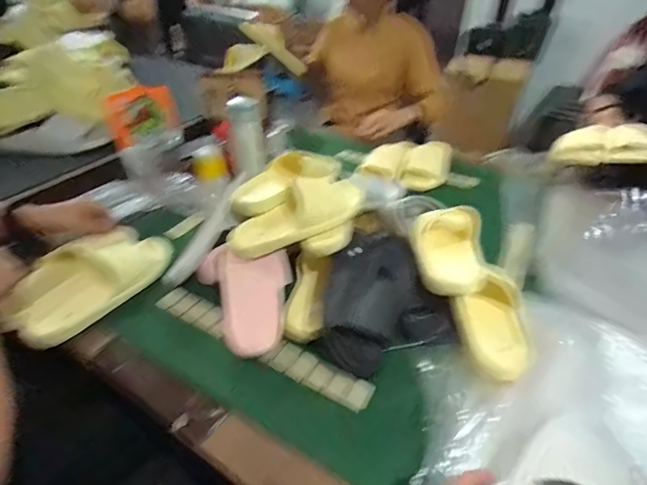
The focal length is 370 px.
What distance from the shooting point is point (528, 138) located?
2075 millimetres

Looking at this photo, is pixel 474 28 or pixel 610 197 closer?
pixel 610 197

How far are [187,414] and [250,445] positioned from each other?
9.4cm

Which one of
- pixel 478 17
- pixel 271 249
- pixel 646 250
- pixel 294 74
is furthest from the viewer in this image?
pixel 478 17

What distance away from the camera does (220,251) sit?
66.6 centimetres

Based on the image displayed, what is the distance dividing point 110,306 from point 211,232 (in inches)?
8.29

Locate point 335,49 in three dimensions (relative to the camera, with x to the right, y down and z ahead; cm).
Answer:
(3.7, -60.9, 116.7)

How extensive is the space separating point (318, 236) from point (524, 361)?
14.10 inches

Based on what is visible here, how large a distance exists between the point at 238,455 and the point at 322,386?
0.450ft

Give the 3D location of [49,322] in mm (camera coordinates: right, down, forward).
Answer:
(-436, 128, 588)

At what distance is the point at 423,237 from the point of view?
63.7 centimetres

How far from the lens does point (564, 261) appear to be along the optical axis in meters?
0.755

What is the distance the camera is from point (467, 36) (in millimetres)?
2014

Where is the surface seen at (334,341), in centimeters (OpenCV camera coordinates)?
(1.5, 14.5, 54.2)

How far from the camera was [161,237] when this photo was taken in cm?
77.5

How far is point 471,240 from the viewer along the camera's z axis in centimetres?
62.5

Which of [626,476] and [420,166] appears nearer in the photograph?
[626,476]

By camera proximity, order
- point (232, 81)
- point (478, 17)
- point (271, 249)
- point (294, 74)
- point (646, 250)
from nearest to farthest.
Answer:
point (271, 249) → point (646, 250) → point (232, 81) → point (294, 74) → point (478, 17)

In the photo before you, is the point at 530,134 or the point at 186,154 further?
the point at 530,134

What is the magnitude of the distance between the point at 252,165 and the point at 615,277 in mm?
819

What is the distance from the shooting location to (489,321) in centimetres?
56.0

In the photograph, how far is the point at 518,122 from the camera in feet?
6.876

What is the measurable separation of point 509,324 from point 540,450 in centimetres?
19.4
